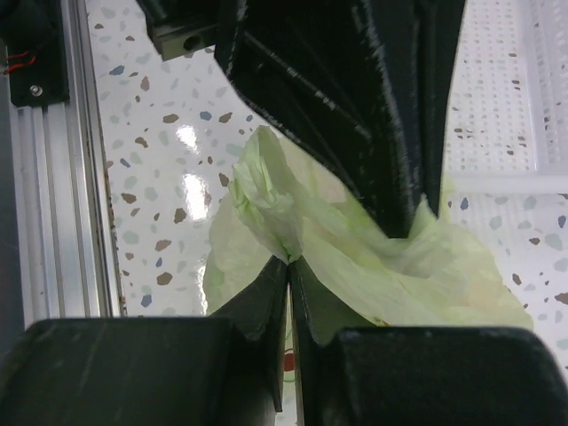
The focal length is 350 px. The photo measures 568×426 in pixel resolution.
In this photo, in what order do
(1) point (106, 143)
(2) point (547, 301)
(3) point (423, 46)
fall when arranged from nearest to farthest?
1. (3) point (423, 46)
2. (2) point (547, 301)
3. (1) point (106, 143)

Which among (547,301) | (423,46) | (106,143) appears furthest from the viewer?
(106,143)

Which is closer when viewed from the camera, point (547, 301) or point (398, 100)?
point (398, 100)

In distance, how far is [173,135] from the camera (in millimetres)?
443

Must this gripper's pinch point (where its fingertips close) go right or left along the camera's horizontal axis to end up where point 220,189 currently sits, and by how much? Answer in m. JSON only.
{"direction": "left", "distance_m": 0.085}

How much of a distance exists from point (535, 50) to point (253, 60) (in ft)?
1.646

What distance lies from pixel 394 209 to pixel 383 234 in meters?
0.015

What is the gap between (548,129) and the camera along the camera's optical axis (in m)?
0.428

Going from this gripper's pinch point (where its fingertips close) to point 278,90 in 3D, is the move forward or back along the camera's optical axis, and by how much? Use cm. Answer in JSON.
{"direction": "back", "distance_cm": 3.5}

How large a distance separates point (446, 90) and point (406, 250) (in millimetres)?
48

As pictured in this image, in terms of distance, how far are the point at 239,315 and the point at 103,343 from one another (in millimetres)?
51

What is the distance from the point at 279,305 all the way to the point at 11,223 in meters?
0.477

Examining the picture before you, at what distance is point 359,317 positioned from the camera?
81 millimetres

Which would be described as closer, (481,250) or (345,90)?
(345,90)

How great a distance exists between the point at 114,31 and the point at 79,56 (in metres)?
0.057

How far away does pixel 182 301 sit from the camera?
0.408m

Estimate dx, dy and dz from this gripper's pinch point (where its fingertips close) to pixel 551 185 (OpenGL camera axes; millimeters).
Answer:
(242, 49, -169)

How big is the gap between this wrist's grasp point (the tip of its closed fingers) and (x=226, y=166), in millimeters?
307

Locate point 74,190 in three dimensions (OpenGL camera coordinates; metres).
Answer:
(-0.269, 0.035, -0.430)

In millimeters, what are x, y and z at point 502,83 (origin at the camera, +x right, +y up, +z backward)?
(272, 173, -443)

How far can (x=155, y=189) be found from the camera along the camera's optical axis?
0.431 metres

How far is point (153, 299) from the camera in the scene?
1.342 feet

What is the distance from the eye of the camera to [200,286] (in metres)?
0.411

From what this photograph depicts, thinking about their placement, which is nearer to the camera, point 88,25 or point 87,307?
point 87,307

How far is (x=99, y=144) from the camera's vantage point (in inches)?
17.42

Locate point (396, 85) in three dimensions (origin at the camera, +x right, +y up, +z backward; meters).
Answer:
(0.025, 0.031, -0.082)

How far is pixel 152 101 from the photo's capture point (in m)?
0.451
